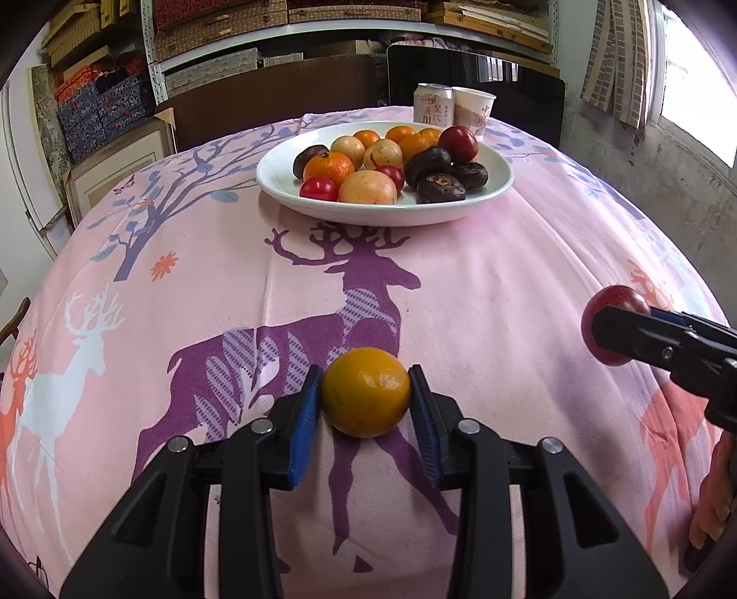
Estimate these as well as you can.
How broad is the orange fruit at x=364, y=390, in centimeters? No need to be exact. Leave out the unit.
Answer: 3
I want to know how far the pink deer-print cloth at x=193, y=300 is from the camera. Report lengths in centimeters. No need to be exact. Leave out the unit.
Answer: 17
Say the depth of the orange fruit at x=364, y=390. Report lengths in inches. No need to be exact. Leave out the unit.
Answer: 4
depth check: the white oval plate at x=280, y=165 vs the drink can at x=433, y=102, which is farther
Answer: drink can
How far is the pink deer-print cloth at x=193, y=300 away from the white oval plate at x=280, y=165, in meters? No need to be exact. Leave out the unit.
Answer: 0.18
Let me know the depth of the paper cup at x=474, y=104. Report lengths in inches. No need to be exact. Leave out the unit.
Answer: 13
